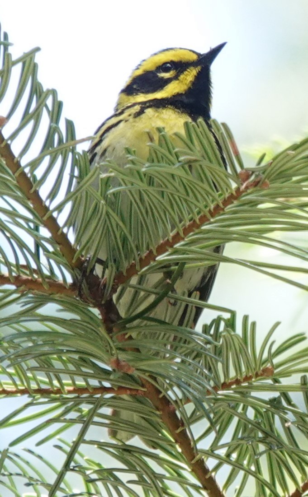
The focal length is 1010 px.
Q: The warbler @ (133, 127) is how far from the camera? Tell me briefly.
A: The warbler @ (133, 127) is at a depth of 0.267 meters.
